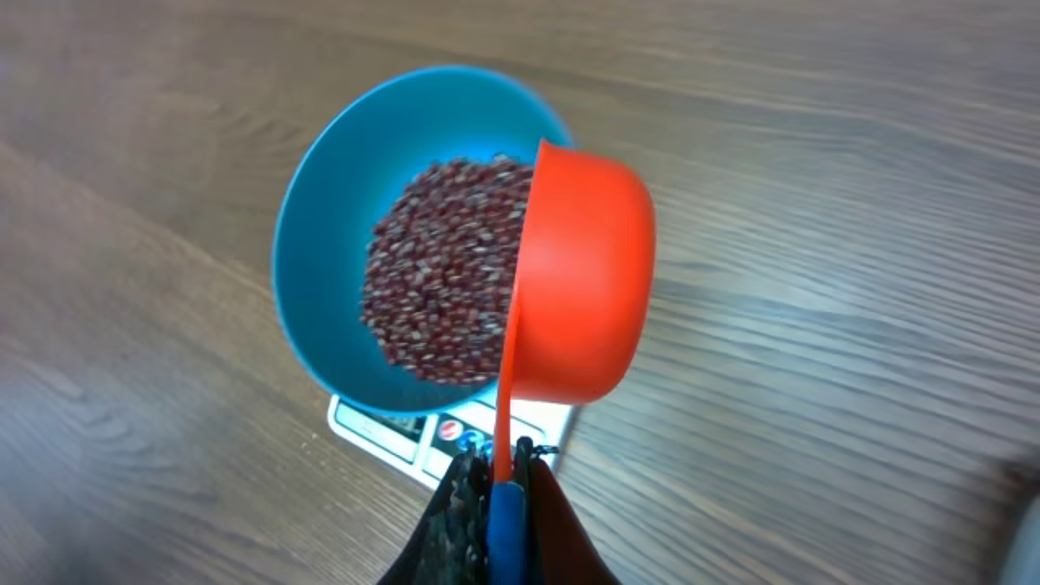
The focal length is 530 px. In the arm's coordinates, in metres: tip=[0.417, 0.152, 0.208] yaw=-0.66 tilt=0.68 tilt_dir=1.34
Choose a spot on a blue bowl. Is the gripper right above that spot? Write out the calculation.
Blue bowl: pixel (446, 112)
Spot straight below the gripper: (641, 420)
Error right in the image ≈ -0.089 m
Error up in the image ≈ 0.162 m
Image right, in the arm's axes = (cos(yaw), sin(yaw)) = (cos(-0.66), sin(-0.66)) = (0.790, -0.613)
Image up, in the arm's axes = (-sin(yaw), cos(yaw)) = (0.613, 0.790)
Move = error right × image right + error up × image up = -0.089 × (0.790, -0.613) + 0.162 × (0.613, 0.790) = (0.029, 0.183) m
Target = tip + move = (0.417, 0.152) + (0.029, 0.183) = (0.446, 0.335) m
Length of the move = √(0.029² + 0.183²) = 0.185 m
Lined up (within 0.02 m)? 0.185 ≥ 0.02, so no
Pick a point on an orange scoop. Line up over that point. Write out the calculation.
Orange scoop: pixel (587, 242)
Spot straight below the gripper: (641, 420)
Error right in the image ≈ 0.012 m (measured in the arm's xy plane; from this camera angle, the point appears left of the landing spot)
Error up in the image ≈ 0.046 m
Image right, in the arm's axes = (cos(yaw), sin(yaw)) = (cos(-0.66), sin(-0.66)) = (0.790, -0.613)
Image up, in the arm's axes = (-sin(yaw), cos(yaw)) = (0.613, 0.790)
Move = error right × image right + error up × image up = 0.012 × (0.790, -0.613) + 0.046 × (0.613, 0.790) = (0.038, 0.029) m
Target = tip + move = (0.417, 0.152) + (0.038, 0.029) = (0.455, 0.181) m
Length of the move = √(0.038² + 0.029²) = 0.048 m
Lined up already (within 0.02 m)? 0.048 ≥ 0.02, so no
